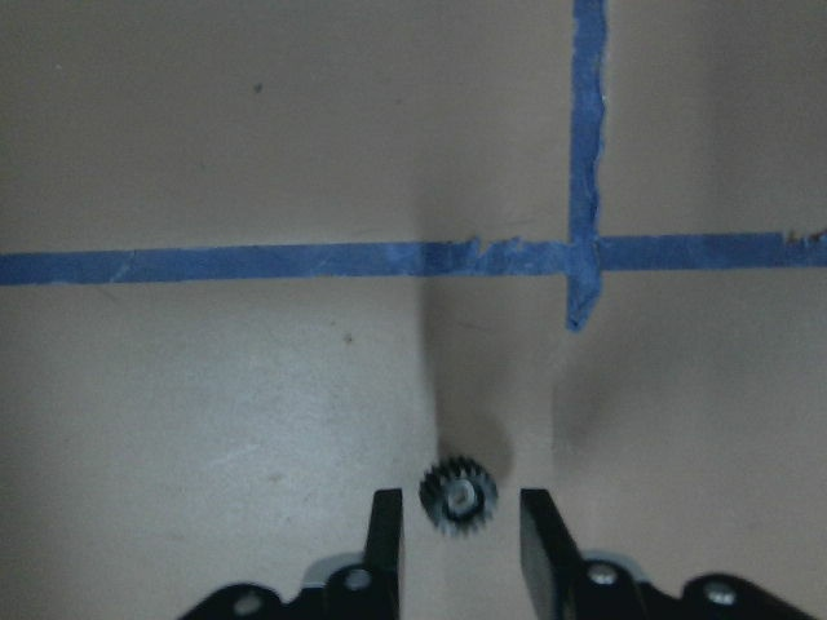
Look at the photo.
The real-world width of the small black toothed bearing gear at (x=458, y=491) is close to 0.9 inches.
The scene depth at the small black toothed bearing gear at (x=458, y=491) is 7.1 inches.
